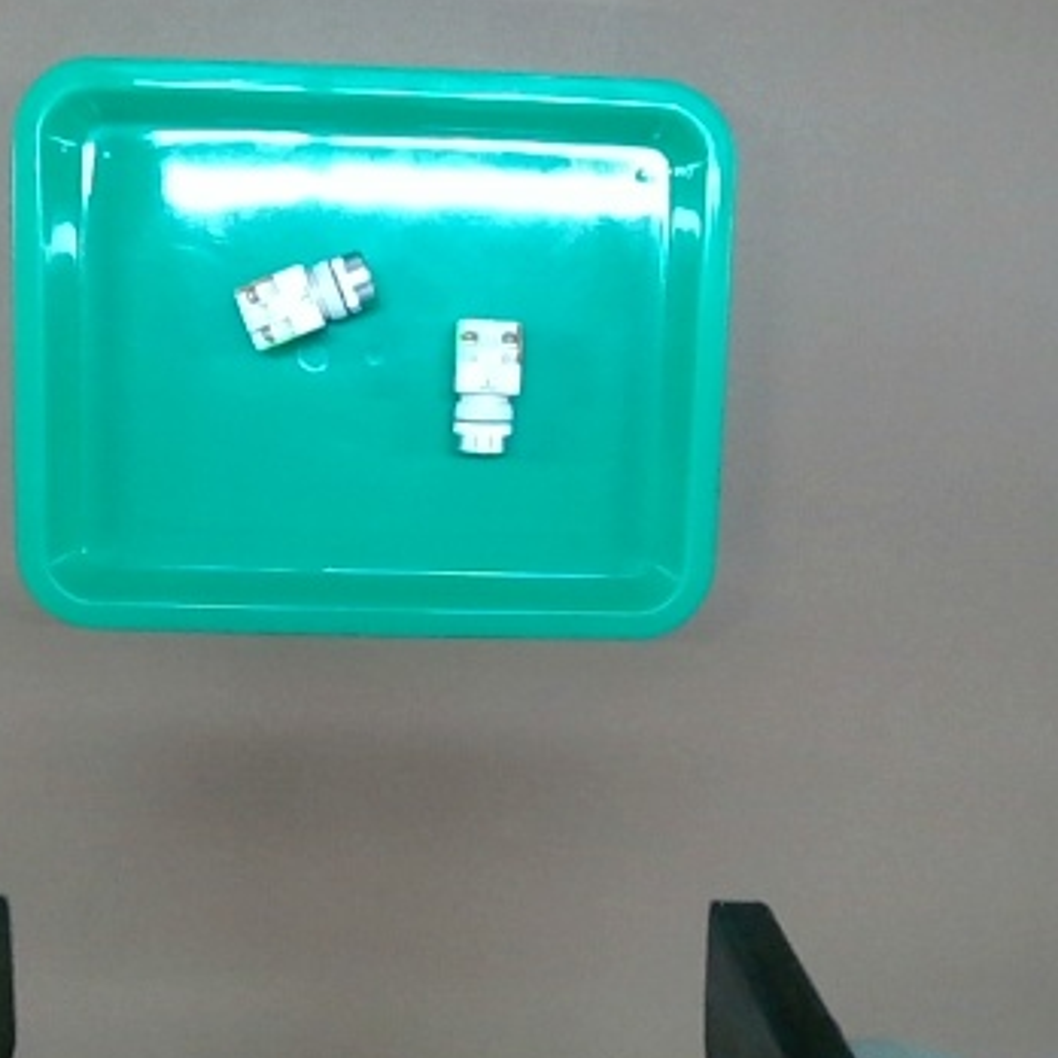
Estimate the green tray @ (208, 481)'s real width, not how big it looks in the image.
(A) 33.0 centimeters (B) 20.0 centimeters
A
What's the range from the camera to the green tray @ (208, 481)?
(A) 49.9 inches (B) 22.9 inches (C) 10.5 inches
B
